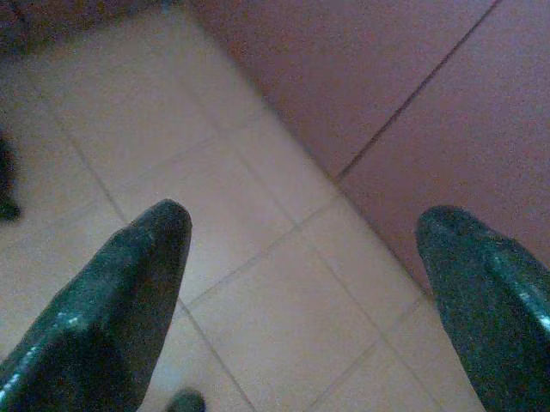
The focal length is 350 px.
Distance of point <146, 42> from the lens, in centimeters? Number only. 88.9
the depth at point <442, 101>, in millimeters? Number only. 465
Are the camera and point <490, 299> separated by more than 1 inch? Yes
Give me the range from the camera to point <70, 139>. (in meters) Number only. 0.783
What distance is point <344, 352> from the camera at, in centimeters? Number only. 70.7
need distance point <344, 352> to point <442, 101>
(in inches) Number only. 20.1
